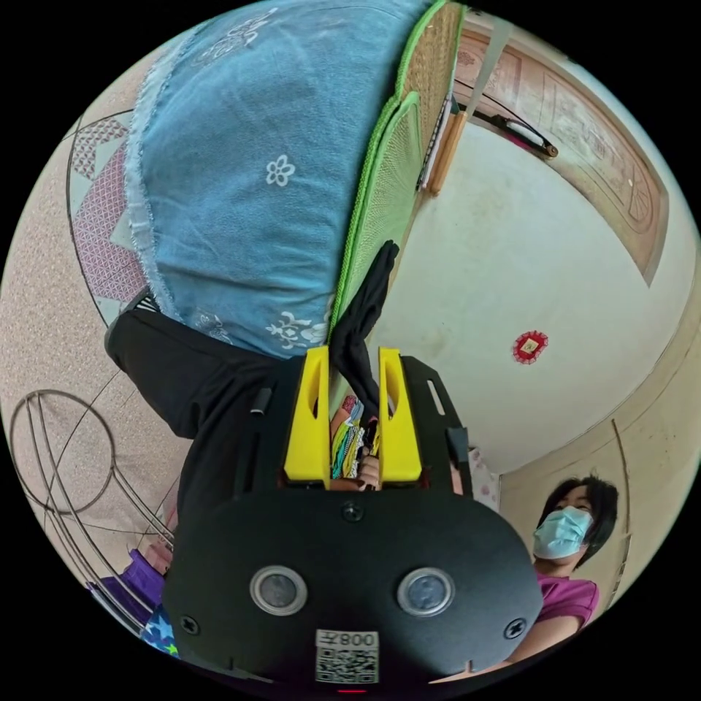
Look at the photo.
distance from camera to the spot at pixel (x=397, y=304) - 132 centimeters.
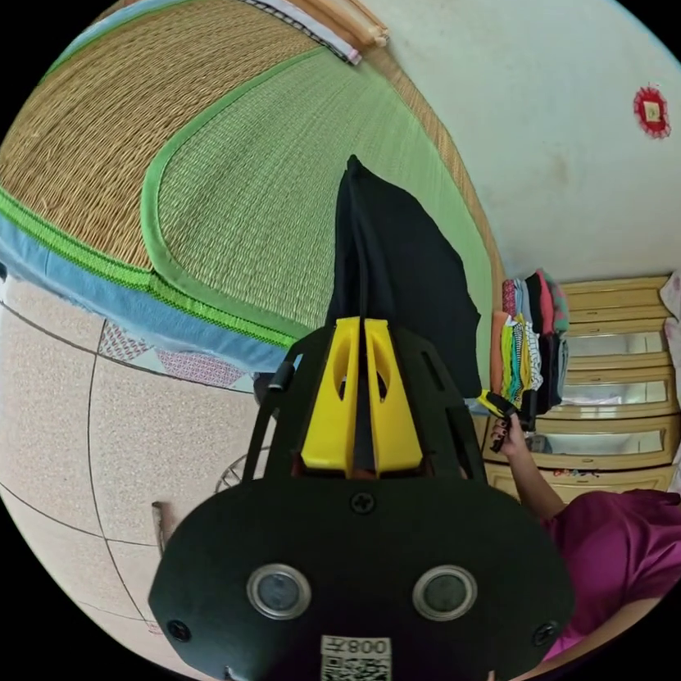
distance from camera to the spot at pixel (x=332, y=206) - 28 centimeters.
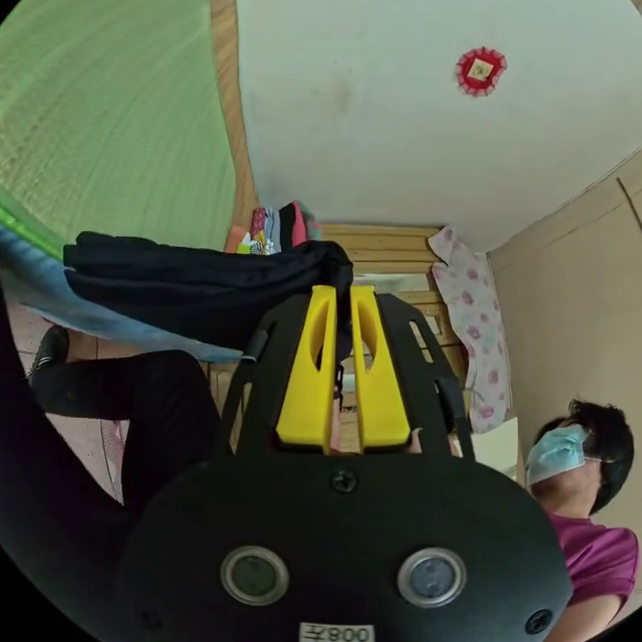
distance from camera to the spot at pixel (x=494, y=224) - 206 centimeters.
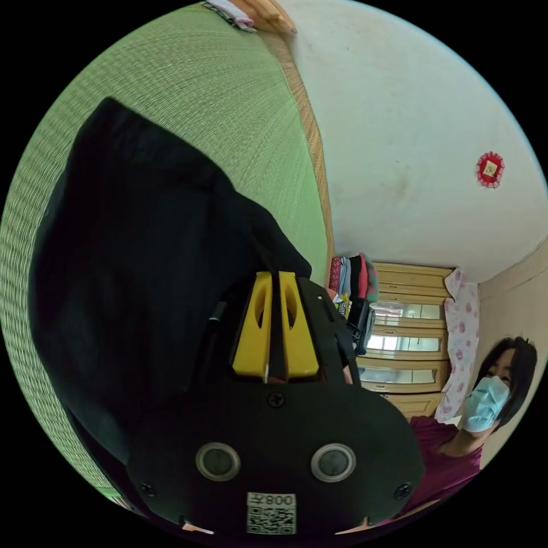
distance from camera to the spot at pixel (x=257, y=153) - 19 centimeters.
